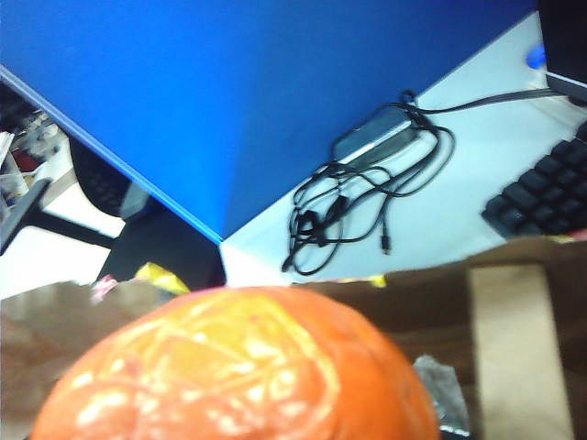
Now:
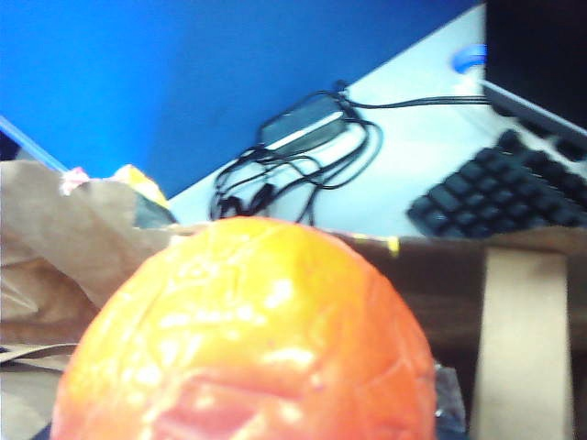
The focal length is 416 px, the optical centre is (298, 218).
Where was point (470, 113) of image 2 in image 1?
[545, 106]
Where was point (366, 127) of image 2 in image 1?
[437, 133]
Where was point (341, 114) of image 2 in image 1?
[410, 123]
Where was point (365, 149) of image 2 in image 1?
[437, 154]
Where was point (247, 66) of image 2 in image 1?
[315, 89]
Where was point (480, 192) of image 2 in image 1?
[558, 186]
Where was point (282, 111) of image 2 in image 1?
[353, 125]
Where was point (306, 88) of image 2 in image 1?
[374, 102]
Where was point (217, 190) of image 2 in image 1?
[295, 206]
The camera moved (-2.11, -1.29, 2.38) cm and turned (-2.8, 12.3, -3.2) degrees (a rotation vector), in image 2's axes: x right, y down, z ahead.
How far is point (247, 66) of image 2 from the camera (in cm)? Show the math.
Match in image 1: (315, 89)
Lens distortion: small
With the camera's turn undone = (315, 89) rotated by (2.8, -12.3, 3.2) degrees = (233, 63)
Disparity in x = 233 - 247 = -14 px
Pixels from centre = 233 - 298 = -65 px
Depth = (focal length × move right - pixels from centre × move ahead) / disparity = (416 × (-2.11) - (-65) × 2.38) / (-14) = (-877.76 - (-154.7)) / (-14) = -723.06 / (-14) = 51.6 cm
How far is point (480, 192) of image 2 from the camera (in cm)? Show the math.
Match in image 1: (558, 186)
Lens distortion: small
With the camera's turn undone = (558, 186) rotated by (2.8, -12.3, 3.2) degrees = (449, 180)
Disparity in x = 449 - 480 = -31 px
Pixels from centre = 449 - 298 = 151 px
Depth = (focal length × move right - pixels from centre × move ahead) / disparity = (416 × (-2.11) - 151 × 2.38) / (-31) = (-877.76 - 359.38) / (-31) = -1237.14 / (-31) = 39.9 cm
